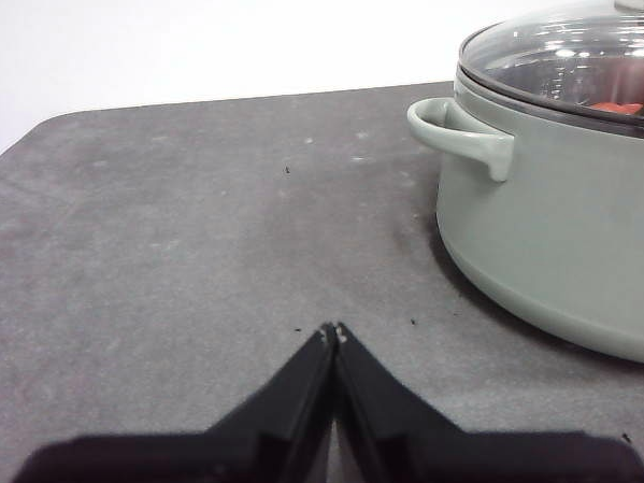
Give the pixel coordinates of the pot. (561, 217)
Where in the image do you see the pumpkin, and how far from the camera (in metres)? Not in this picture
